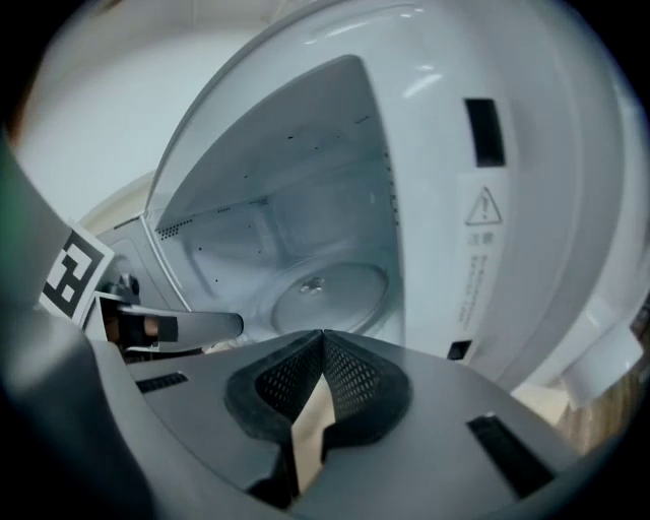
Quick one: depth of pixel (239, 234) (cm)? Round it. Number only. Answer: 31
10 centimeters: is pixel (250, 354) farther than that from the camera? Return a boolean. Answer: False
Is pixel (276, 247) nearer to the camera than pixel (244, 214), or the other way round? Answer: pixel (244, 214)
what depth is pixel (275, 270) at
[cm] Round it. Number only. Answer: 38
Depth of pixel (210, 216) from the viewer (cm)? Round it. Number only. Answer: 24
